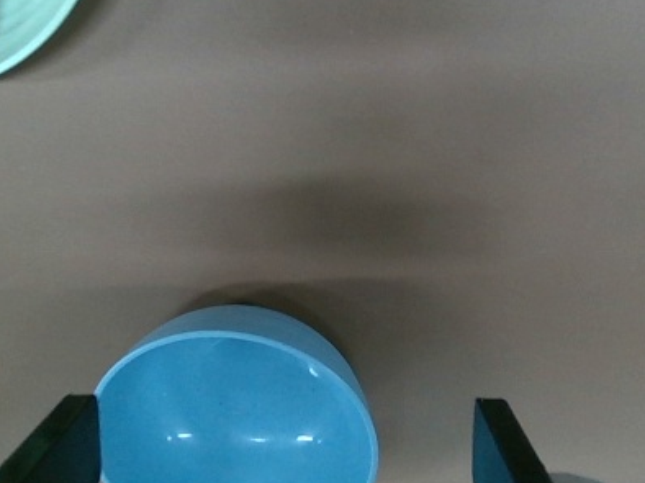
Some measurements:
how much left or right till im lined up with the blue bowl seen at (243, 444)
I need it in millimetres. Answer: Looks like 36 millimetres to the left.
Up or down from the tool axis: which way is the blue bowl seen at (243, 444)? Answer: The gripper should go down.
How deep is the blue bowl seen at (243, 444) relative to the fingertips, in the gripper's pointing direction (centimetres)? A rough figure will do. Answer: Estimated 17 centimetres.
